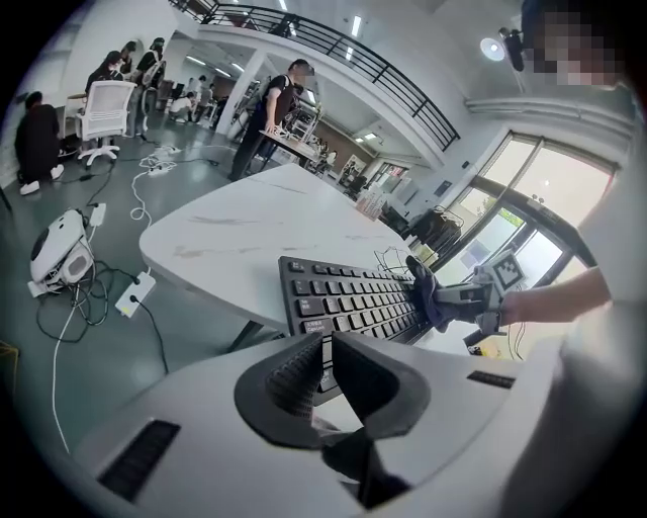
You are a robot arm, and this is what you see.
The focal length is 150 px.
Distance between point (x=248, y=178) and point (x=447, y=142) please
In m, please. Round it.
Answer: approx. 5.43 meters
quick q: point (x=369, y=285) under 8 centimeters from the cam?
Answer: no
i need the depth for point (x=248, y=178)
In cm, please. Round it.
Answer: approx. 28 centimeters
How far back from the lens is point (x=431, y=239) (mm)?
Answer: approx. 2593 millimeters
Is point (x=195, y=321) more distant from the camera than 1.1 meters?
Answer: no
